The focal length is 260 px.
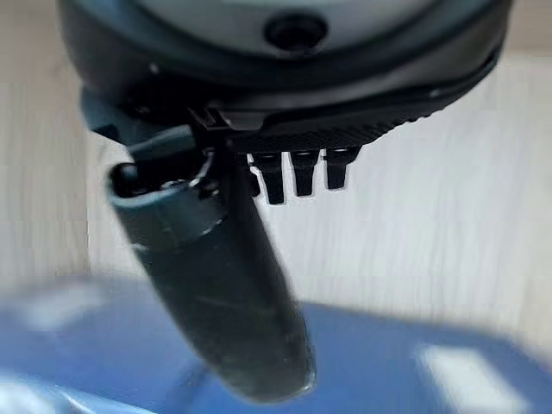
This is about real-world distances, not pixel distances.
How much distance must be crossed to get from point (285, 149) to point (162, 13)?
0.043m

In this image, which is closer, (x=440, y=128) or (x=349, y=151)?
(x=349, y=151)

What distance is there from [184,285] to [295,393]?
0.066 metres

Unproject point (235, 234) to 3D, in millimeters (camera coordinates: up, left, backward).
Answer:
(-5, 9, -61)

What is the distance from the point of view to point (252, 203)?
0.066 m

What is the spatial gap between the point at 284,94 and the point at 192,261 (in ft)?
0.137

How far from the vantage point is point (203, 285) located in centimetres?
6.6

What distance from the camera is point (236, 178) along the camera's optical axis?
6.1 cm

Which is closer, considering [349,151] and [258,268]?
[258,268]

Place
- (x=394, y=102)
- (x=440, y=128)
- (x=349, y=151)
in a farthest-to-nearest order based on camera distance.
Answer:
(x=440, y=128)
(x=349, y=151)
(x=394, y=102)

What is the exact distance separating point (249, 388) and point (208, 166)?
0.079 metres

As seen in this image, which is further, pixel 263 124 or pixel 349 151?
pixel 349 151

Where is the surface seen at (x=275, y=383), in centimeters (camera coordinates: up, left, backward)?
(-5.9, 0.0, -9.2)

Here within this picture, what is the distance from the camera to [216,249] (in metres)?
0.061

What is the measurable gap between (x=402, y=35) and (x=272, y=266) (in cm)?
5.7

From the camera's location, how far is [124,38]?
1.55 inches

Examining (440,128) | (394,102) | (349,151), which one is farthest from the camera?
(440,128)

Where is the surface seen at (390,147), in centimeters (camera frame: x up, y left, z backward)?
(7.9, -13.8, -31.4)

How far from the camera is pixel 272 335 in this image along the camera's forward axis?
0.258ft

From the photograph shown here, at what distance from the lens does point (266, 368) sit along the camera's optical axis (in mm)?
87

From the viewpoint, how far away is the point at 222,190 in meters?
0.058

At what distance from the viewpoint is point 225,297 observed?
0.069 metres
